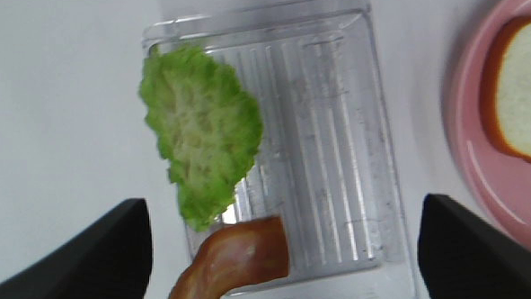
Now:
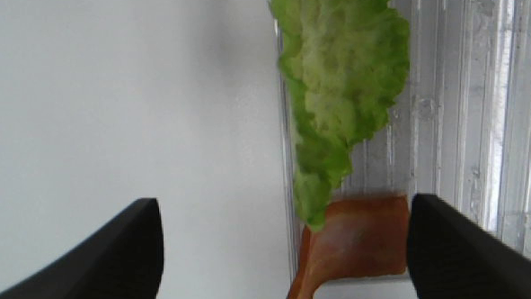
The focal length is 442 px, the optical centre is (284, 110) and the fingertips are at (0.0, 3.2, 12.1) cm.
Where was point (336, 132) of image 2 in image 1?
[218, 174]
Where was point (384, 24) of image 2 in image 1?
[241, 102]
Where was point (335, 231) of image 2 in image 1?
[234, 249]
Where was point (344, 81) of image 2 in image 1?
[219, 139]
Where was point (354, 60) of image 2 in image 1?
[224, 125]
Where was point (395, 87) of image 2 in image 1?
[255, 141]
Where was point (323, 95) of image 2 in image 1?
[204, 148]
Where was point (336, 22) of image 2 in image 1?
[207, 103]
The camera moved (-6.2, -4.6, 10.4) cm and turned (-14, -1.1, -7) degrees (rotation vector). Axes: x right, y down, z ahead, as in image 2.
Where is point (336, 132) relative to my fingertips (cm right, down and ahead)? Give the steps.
In image 1: (218, 174)
Lens distortion: small
With the camera's turn undone = (218, 174) rotated by (14, 1.1, 7) degrees = (226, 58)
Shift in x = 226 − 336 = -110 px
Pixels from centre = 226 − 284 = -58 px
Depth = (focal length × move right − pixels from centre × move ahead) / shift = (442 × (-6.2) − (-58) × 10.4) / (-110) = (-2740.4 − (-603.2)) / (-110) = -2137.2 / (-110) = 19.4 cm
Right of the camera = (x − centre x) × depth / focal length = (336 − 284) × 19.4 / 442 = 2.3 cm
Down from the camera = (y − centre y) × depth / focal length = (132 − 110) × 19.4 / 442 = 1.0 cm
Offset = (right, down, depth) − fingertips = (2.3, 1.0, 19.4) − (0.0, 3.2, 12.1) = (2.3, -2.2, 7.3) cm
Between the fingers? no
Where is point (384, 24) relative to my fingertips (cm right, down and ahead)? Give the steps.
In image 1: (241, 102)
Lens distortion: small
With the camera's turn undone = (241, 102) rotated by (14, 1.1, 7) degrees = (256, -13)
Shift in x = 256 − 384 = -128 px
Pixels from centre = 256 − 284 = -28 px
Depth = (focal length × move right − pixels from centre × move ahead) / shift = (442 × (-6.2) − (-28) × 10.4) / (-128) = (-2740.4 − (-291.2)) / (-128) = -2449.2 / (-128) = 19.1 cm
Right of the camera = (x − centre x) × depth / focal length = (384 − 284) × 19.1 / 442 = 4.3 cm
Down from the camera = (y − centre y) × depth / focal length = (24 − 110) × 19.1 / 442 = -3.7 cm
Offset = (right, down, depth) − fingertips = (4.3, -3.7, 19.1) − (0.0, 3.2, 12.1) = (4.3, -6.9, 7.0) cm
Between the fingers? no
